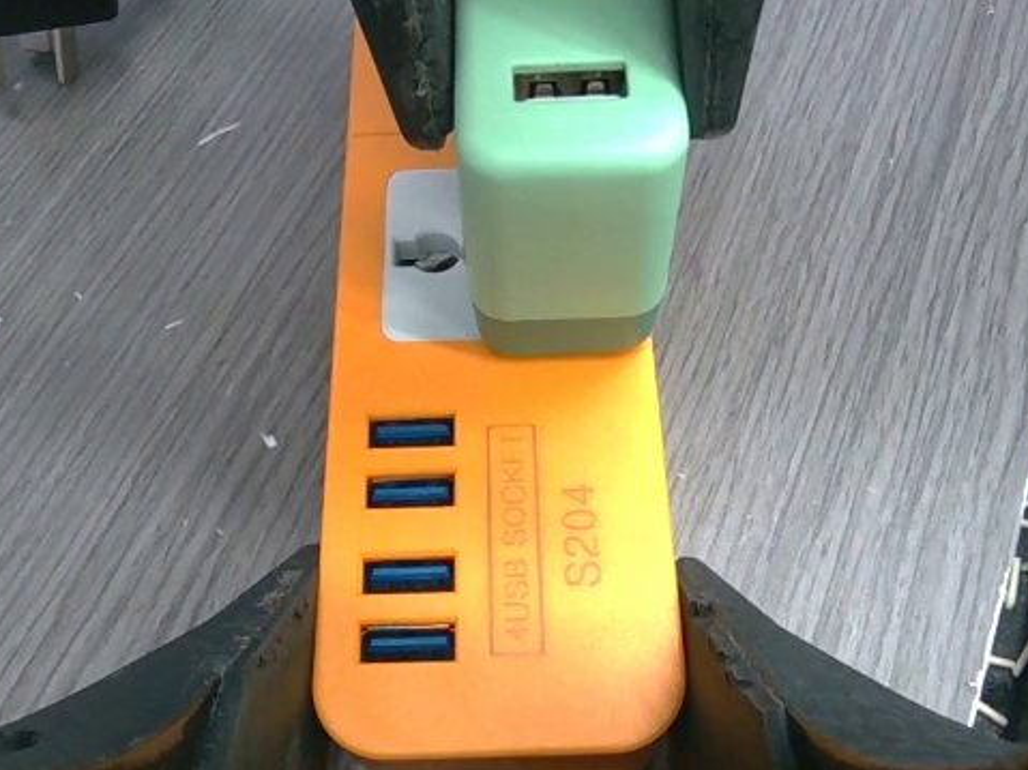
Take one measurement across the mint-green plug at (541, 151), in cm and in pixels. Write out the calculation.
Actual span ≈ 2.5 cm
Edge pixels: (456, 151), (687, 151)
Span in pixels = 687 - 456 = 231 px
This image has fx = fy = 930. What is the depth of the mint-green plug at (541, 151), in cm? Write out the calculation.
Depth = focal length * actual span / span in pixels = 930 * 2.5 / 231 = 10.1 cm
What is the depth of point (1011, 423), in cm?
16.6
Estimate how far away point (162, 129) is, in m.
0.20
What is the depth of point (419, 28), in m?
0.10
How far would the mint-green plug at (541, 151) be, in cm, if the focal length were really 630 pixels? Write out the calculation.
Depth = focal length * actual span / span in pixels = 630 * 2.5 / 231 = 6.8 cm
